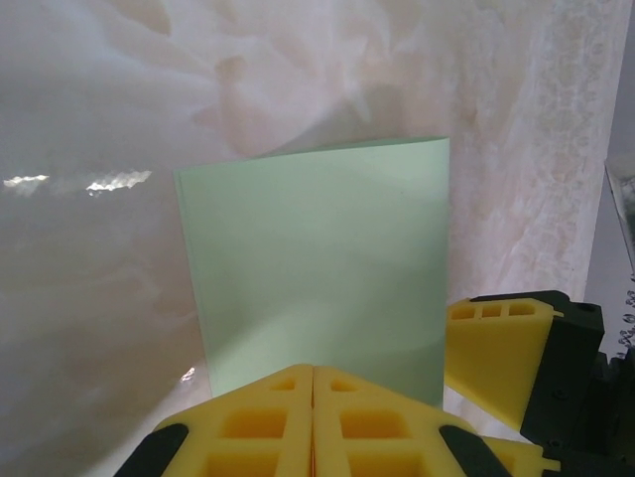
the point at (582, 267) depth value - 0.455m.
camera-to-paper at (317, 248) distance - 0.102m.
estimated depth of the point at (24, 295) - 0.068m.
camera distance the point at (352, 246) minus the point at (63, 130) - 0.035m.
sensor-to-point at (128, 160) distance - 0.077m.
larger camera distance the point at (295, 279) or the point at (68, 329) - The point at (295, 279).
